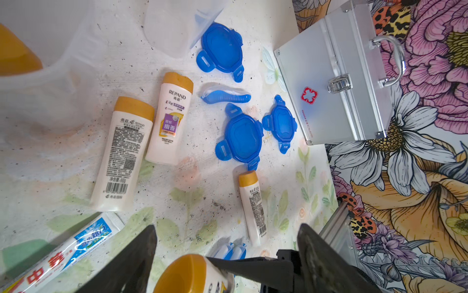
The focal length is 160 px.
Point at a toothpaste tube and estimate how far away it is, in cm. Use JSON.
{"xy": [106, 225], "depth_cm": 18.0}
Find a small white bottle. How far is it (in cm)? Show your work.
Pixel: (249, 187)
Edges: (244, 210), (262, 207)
Size in the image = sqrt((262 - 244)^2 + (210 - 207)^2) = 18 px
True size ≈ 3.4 cm
Distance from the camera = focal length * true size / size in the image = 160 * 3.4 / 18 = 30.2 cm
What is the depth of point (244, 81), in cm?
34.3
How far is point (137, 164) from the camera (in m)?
0.192
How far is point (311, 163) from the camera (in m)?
0.463
